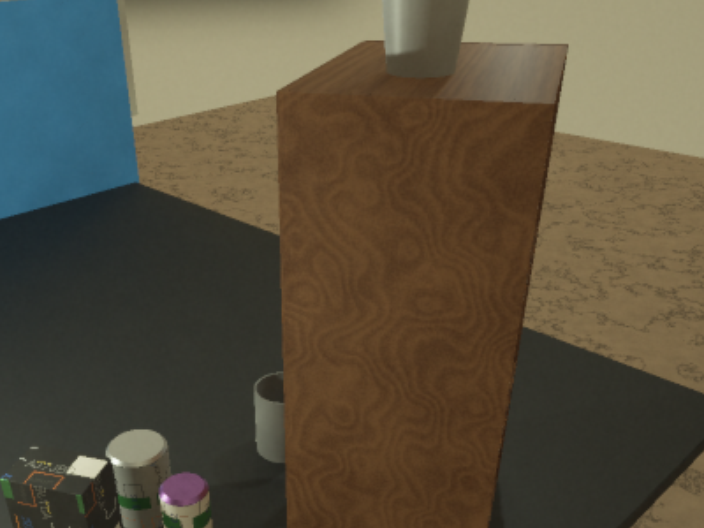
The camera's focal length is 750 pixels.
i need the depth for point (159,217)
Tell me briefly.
The depth is 189.6 centimeters.
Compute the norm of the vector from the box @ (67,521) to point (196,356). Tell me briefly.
~55.4 centimeters
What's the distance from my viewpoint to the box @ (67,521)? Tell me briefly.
Close to 72.2 centimeters.
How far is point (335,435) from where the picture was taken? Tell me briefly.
Estimated at 70.3 centimeters.
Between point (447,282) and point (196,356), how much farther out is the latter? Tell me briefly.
Point (196,356) is farther by 65.2 centimeters.
